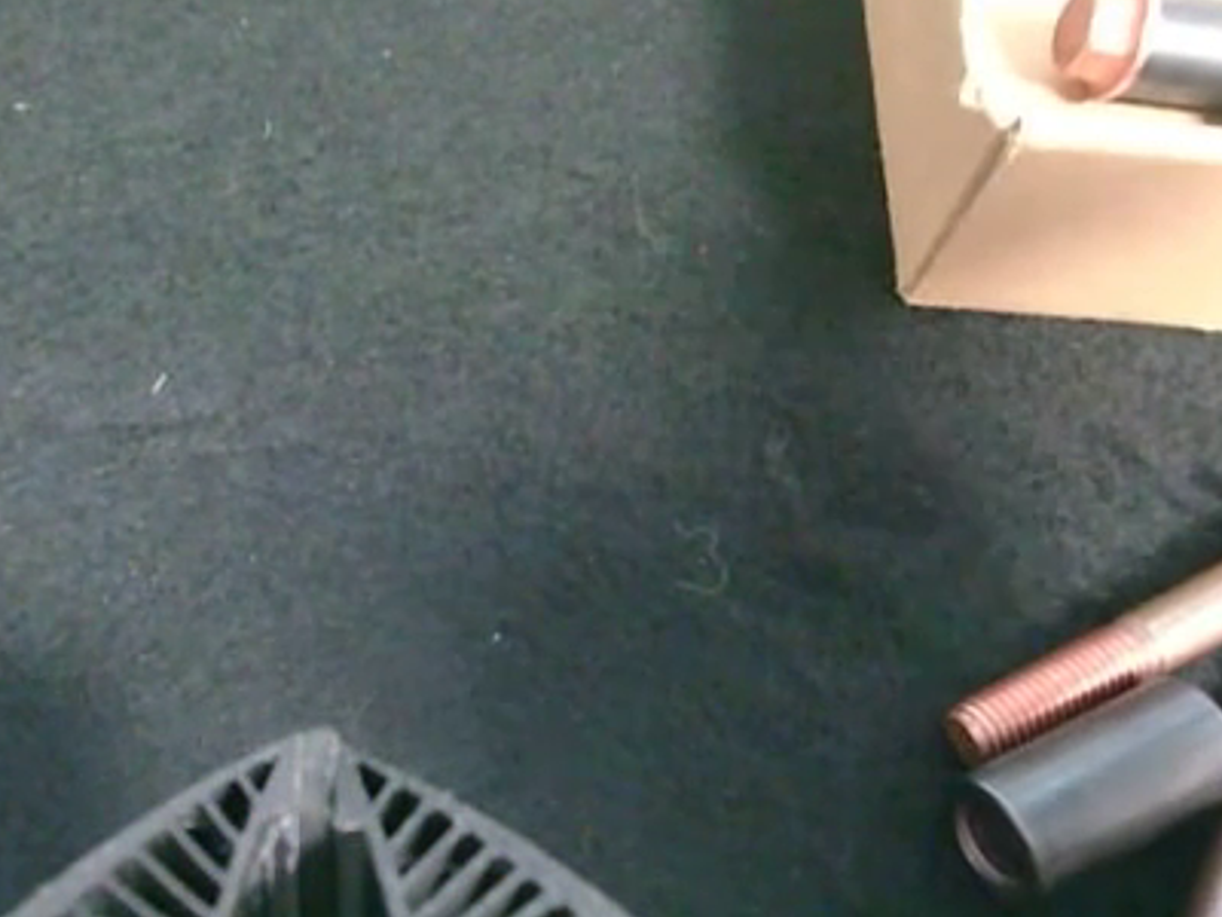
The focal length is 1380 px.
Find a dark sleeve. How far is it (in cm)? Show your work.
Position in the image: (1098, 787)
Edge pixels: (1065, 725), (1128, 847)
Span in the image = sqrt((1128 - 1065)**2 + (847 - 725)**2) = 137 px
Physical span ~ 1.6 cm
Distance = focal length * physical span / span in the image = 1380 * 1.6 / 137 = 16.1 cm
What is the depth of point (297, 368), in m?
0.20
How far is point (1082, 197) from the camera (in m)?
0.19
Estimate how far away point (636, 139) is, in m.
0.23
